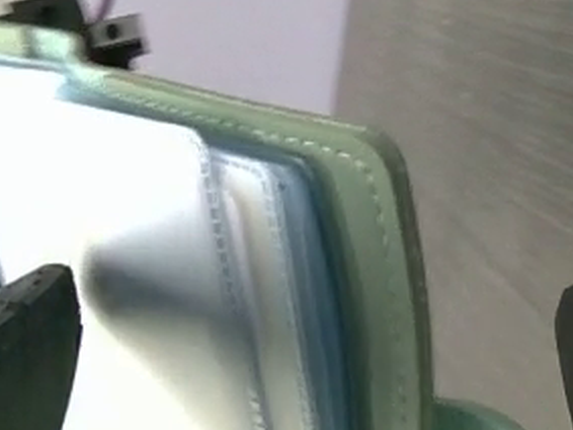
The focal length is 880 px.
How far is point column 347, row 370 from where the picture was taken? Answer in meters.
0.110 meters
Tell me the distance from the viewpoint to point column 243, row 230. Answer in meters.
0.111 meters
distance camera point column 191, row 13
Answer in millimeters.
733 millimeters
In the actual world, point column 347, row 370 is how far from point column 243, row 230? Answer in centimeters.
2.2 centimeters
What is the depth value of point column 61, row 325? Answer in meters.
0.141 meters
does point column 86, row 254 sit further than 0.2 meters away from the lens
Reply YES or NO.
NO
